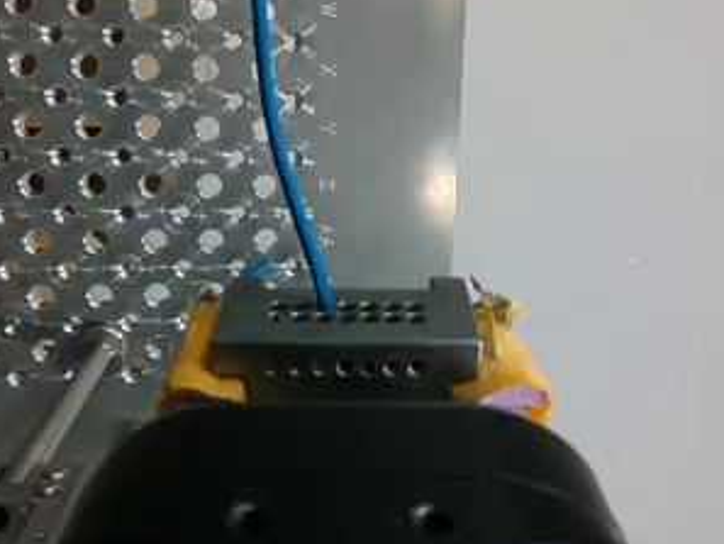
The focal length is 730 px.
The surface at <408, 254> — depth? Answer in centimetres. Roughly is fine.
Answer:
Maybe 28 centimetres.
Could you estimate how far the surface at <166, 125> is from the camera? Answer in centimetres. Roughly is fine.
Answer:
26 centimetres from the camera.
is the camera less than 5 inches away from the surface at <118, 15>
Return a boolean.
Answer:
false
